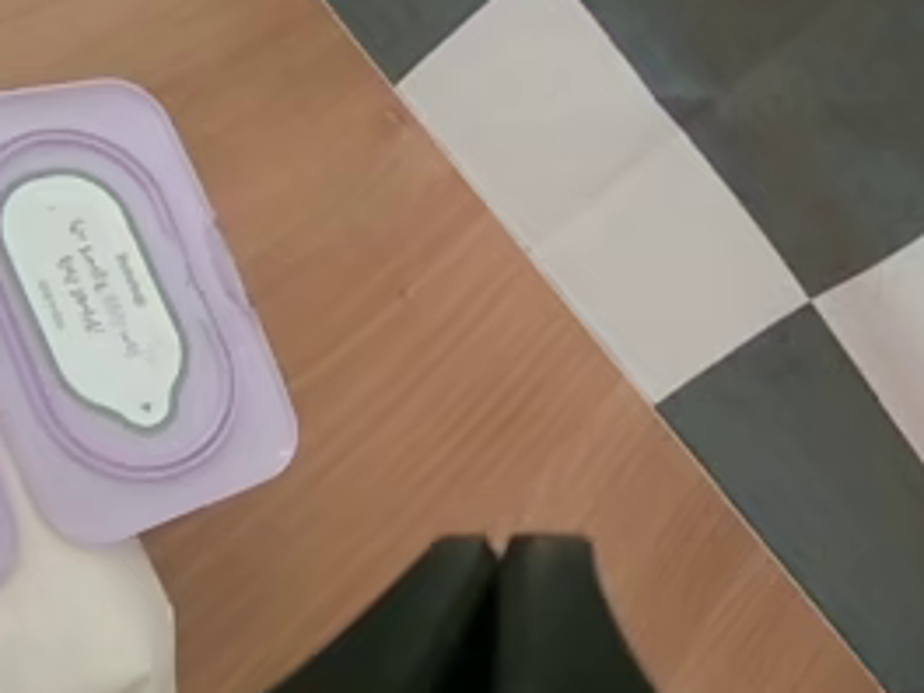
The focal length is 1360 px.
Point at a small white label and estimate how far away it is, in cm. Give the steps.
Pixel: (82, 274)
Edges: (40, 176), (152, 428)
Apparent size = √((152 - 40)² + (428 - 176)²) = 276 px
Physical size ≈ 6.7 cm
Distance = focal length × physical size / apparent size = 1360 × 6.7 / 276 = 33.0 cm
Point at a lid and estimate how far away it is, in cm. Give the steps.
Pixel: (131, 379)
Edges: (12, 91), (183, 512)
Apparent size = √((183 - 12)² + (512 - 91)²) = 454 px
Physical size ≈ 11.0 cm
Distance = focal length × physical size / apparent size = 1360 × 11.0 / 454 = 33.0 cm
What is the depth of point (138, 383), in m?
0.323
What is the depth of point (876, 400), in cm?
48.2
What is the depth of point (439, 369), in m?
0.468
